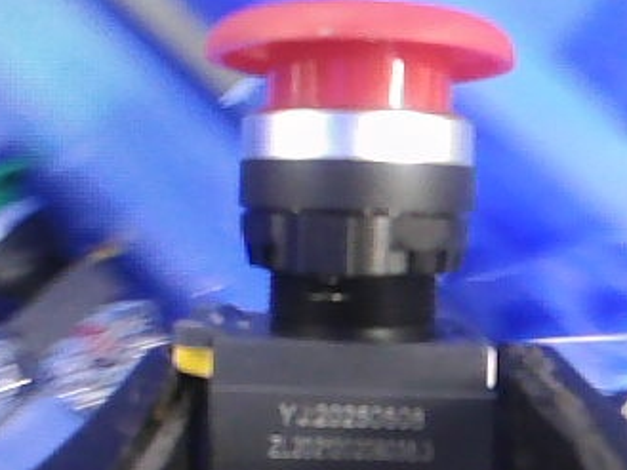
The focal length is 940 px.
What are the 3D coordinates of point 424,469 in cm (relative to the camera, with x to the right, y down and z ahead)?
(1.2, 2.4, 9.8)

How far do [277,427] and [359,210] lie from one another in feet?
0.080

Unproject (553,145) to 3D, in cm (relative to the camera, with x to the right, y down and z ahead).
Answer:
(4.2, -1.6, 16.4)

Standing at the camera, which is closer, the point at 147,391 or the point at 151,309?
the point at 147,391

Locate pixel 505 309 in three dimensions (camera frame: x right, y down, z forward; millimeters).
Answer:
(55, 21, 270)

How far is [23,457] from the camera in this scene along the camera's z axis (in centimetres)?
30.0

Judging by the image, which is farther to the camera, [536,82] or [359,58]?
[536,82]

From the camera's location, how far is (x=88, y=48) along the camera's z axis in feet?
0.518

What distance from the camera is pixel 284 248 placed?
0.103 m

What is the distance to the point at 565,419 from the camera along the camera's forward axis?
0.303 ft

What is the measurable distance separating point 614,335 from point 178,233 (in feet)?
0.361

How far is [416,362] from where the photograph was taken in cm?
10.0

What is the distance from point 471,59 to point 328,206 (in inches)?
0.92

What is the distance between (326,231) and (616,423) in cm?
3.5

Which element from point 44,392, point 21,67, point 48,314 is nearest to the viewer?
point 21,67

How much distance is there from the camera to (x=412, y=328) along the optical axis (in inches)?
4.12

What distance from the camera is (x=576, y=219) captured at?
0.171 meters

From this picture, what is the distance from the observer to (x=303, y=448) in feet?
0.324

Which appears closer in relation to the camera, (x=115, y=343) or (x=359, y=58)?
(x=359, y=58)

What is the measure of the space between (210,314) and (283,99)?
28 mm

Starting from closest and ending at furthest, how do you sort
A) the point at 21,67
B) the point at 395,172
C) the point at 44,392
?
1. the point at 395,172
2. the point at 21,67
3. the point at 44,392

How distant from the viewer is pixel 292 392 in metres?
0.100

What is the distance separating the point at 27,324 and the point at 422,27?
8.02 inches
